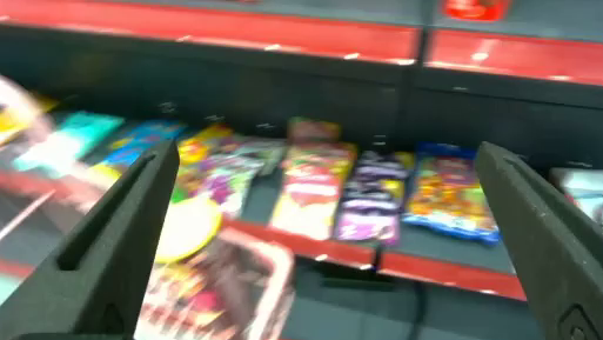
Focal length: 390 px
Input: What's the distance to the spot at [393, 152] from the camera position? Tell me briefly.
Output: 84.9 cm or so.
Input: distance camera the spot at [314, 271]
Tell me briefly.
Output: About 108.7 cm.
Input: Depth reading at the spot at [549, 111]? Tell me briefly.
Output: Roughly 74.8 cm from the viewpoint.
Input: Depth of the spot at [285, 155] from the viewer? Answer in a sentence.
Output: I'd say 87.4 cm.
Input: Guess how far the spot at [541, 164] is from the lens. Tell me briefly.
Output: 82.9 cm from the camera.
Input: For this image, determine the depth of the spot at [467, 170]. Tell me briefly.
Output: Roughly 77.7 cm from the viewpoint.
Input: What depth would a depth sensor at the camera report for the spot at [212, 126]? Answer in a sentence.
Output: It's 95.3 cm away.
